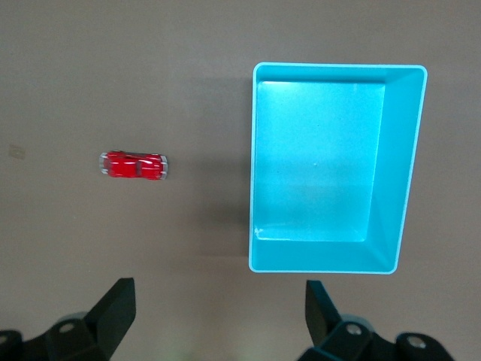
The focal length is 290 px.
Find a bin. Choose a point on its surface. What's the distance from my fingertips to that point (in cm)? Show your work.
Where the fingertips would meet: pixel (223, 287), depth ≈ 16.4 cm
Bin: pixel (403, 165), depth ≈ 44.3 cm
Ahead = object depth − fingertip depth = 44.3 − 16.4 = 27.9 cm
Right of the fingertips ≈ 25.7 cm
Down from the fingertips ≈ -8.5 cm
Straight-line distance = √(ahead² + right² + down²) = √(27.9² + 25.7² + (-8.5)²) = 38.9 cm
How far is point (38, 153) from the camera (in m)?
0.529
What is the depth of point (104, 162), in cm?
52.7
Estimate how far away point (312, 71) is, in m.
0.431
